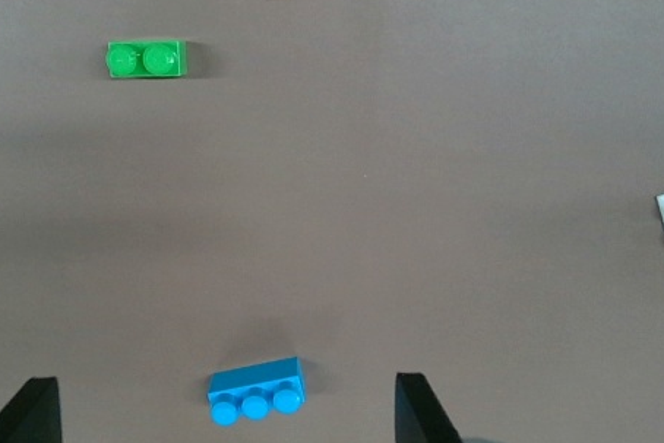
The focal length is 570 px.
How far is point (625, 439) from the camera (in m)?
0.61
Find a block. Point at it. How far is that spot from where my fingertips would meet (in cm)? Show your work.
Where the fingertips would meet: at (230, 385), depth ≈ 16.4 cm
Block: at (247, 392), depth ≈ 56.6 cm
Ahead = object depth − fingertip depth = 56.6 − 16.4 = 40.2 cm
Right of the fingertips ≈ -0.8 cm
Down from the fingertips ≈ 15.9 cm
Total distance = √(ahead² + right² + down²) = √(40.2² + (-0.8)² + 15.9²) = 43.2 cm
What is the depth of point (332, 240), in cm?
57.2
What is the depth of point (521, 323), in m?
0.59
